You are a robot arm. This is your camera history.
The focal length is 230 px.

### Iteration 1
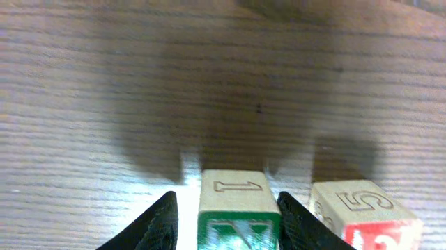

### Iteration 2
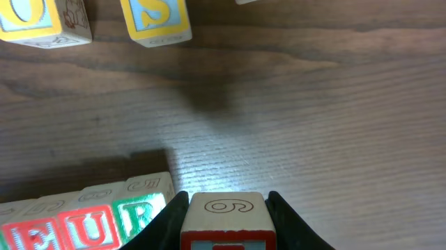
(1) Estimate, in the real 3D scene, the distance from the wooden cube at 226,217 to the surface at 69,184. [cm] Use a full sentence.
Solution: The actual distance between the wooden cube at 226,217 and the surface at 69,184 is close to 13.3 cm.
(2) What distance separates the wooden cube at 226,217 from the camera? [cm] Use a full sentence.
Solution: The wooden cube at 226,217 sits 7.4 cm from the camera.
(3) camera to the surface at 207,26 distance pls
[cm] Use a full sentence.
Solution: The depth of the surface at 207,26 is 14.0 cm.
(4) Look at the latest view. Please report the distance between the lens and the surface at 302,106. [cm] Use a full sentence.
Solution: The surface at 302,106 sits 15.6 cm from the camera.
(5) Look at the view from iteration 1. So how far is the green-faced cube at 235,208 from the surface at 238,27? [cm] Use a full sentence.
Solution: As the crow flies, the green-faced cube at 235,208 to the surface at 238,27 is 6.8 cm.
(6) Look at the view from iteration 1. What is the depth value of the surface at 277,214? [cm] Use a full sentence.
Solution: Measured from the camera, the surface at 277,214 is 7.6 cm away.
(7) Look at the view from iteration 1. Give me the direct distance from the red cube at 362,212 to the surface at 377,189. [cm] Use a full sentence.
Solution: Measured in 3D, the distance from the red cube at 362,212 to the surface at 377,189 is 2.3 cm.
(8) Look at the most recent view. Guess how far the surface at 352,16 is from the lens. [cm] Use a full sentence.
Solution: The camera is separated from the surface at 352,16 by 14.6 cm.
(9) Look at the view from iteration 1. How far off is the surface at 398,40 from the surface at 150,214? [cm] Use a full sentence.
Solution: The real-world distance between the surface at 150,214 and the surface at 398,40 is approximately 11.8 cm.
